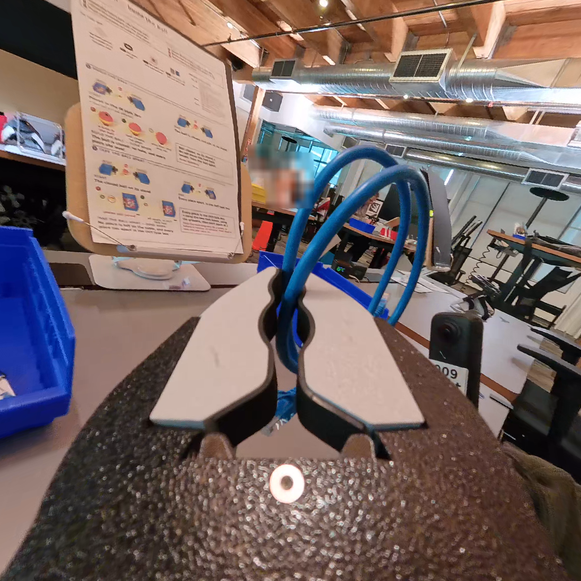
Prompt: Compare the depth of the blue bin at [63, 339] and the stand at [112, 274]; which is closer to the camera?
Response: the blue bin

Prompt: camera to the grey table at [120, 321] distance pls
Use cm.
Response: about 43.7 centimetres

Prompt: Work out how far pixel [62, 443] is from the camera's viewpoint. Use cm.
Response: about 25.2 centimetres

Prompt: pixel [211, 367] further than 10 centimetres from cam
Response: no

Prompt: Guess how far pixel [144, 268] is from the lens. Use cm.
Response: about 61.7 centimetres

